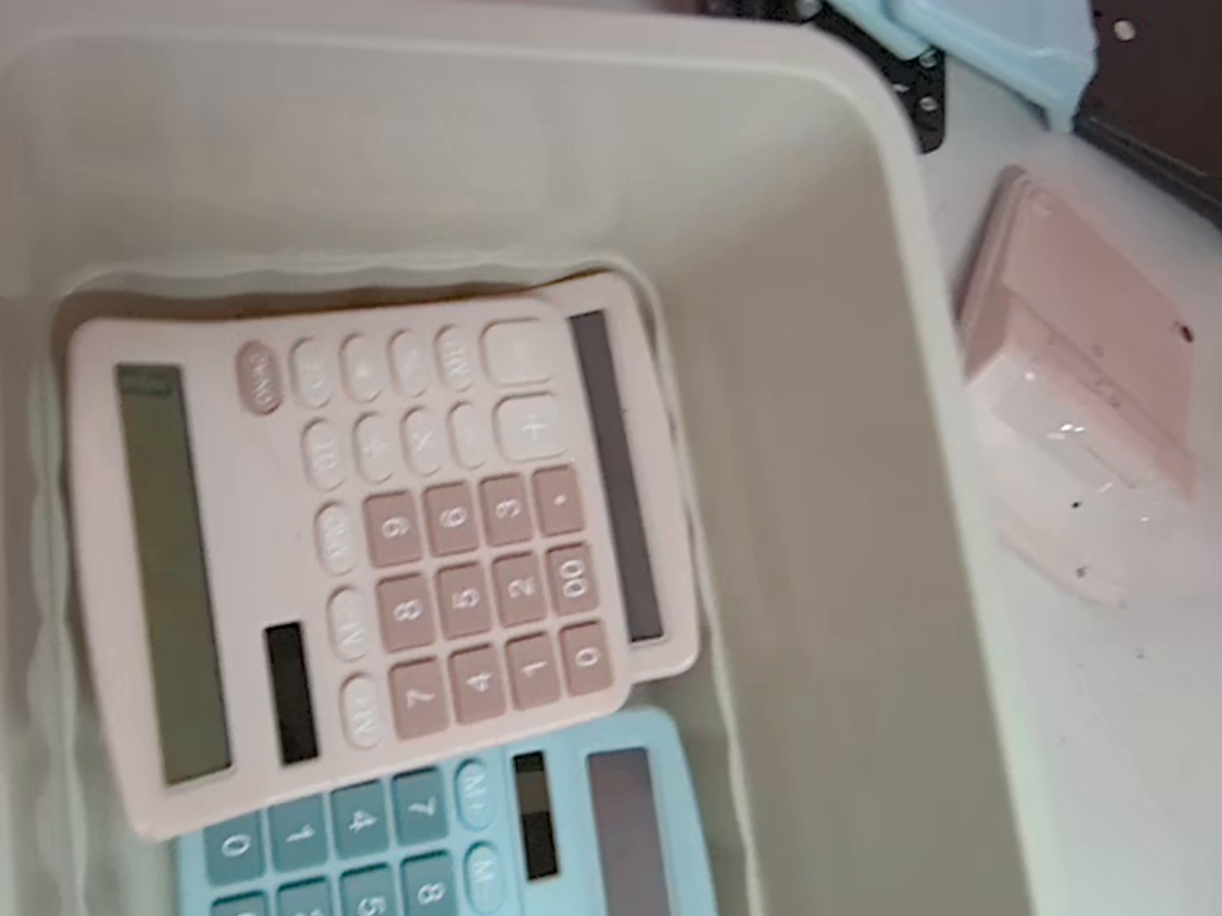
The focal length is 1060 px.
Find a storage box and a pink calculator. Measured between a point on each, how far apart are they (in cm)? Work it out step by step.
Storage box: at (196, 141), depth ≈ 22.1 cm
Pink calculator: at (385, 534), depth ≈ 28.0 cm
Offset in the image plane ≈ 8.9 cm
Depth offset = 28.0 − 22.1 = 5.9 cm
Distance = √(offset in the image plane² + depth offset²) = √(8.9² + 5.9²) = 10.7 cm
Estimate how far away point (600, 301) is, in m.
0.322
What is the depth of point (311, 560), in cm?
27.2
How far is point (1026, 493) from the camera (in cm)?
42.5
